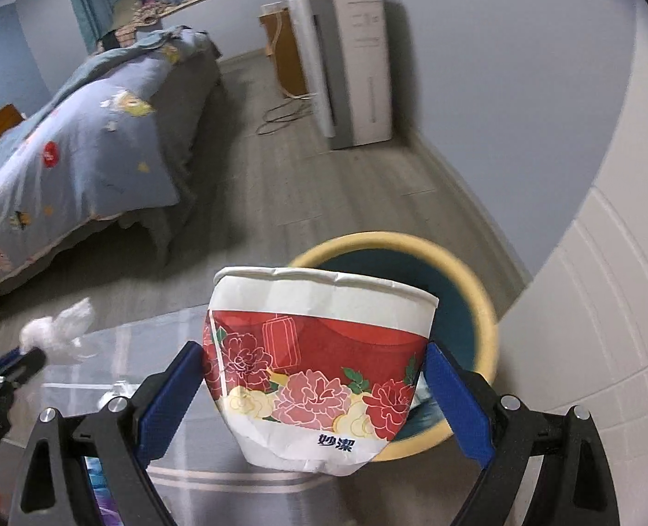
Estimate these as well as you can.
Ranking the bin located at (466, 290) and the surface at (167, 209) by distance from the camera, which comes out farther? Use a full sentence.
Of the bin located at (466, 290) and the surface at (167, 209), the one farther from the camera is the surface at (167, 209).
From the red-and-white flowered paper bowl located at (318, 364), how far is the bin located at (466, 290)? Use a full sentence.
The distance separating the red-and-white flowered paper bowl located at (318, 364) and the bin located at (466, 290) is roughly 25.5 centimeters.
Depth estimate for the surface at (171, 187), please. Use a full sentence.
The camera's distance to the surface at (171, 187) comes out to 62.8 centimeters.
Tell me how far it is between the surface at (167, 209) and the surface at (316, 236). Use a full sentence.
The surface at (167, 209) and the surface at (316, 236) are 44.7 centimeters apart.
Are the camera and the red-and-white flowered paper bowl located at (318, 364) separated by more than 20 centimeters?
nope
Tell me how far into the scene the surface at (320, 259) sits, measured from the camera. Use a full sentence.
The depth of the surface at (320, 259) is 34.9 centimeters.
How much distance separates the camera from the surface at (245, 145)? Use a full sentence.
From where the picture was taken, the surface at (245, 145) is about 107.8 centimeters away.
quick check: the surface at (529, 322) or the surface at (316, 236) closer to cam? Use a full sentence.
Of the surface at (316, 236) and the surface at (529, 322), the one nearer the lens is the surface at (529, 322).
